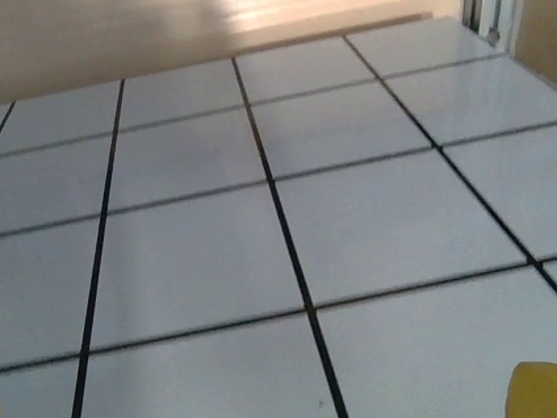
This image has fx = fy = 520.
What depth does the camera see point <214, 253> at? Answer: 26.2 centimetres
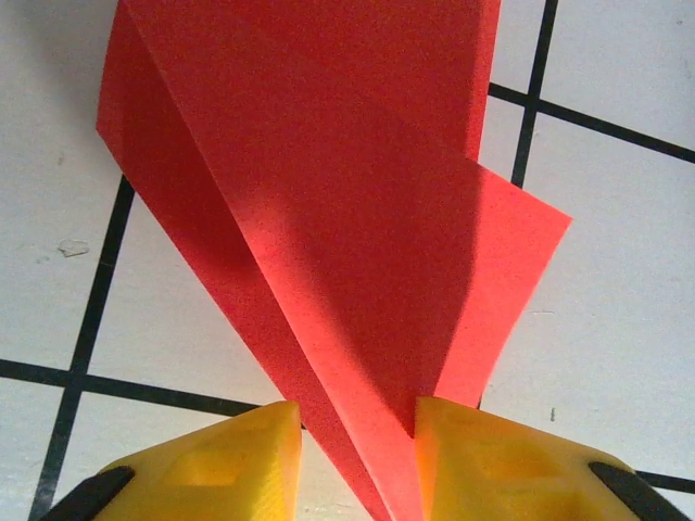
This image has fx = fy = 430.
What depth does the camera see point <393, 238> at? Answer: 11.4 centimetres
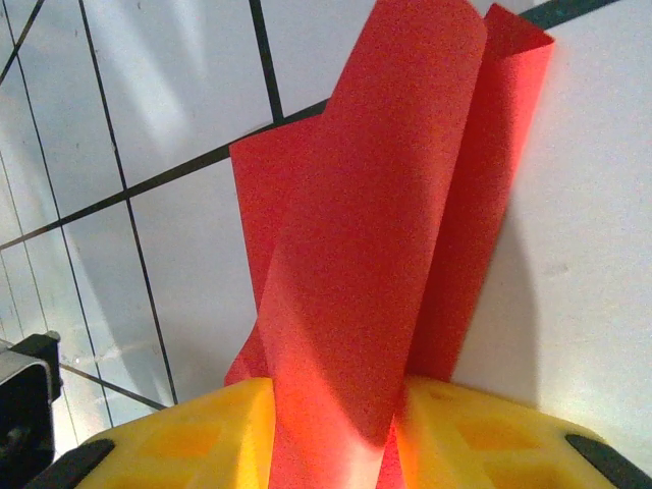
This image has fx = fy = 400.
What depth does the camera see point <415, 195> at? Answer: 6.9 centimetres
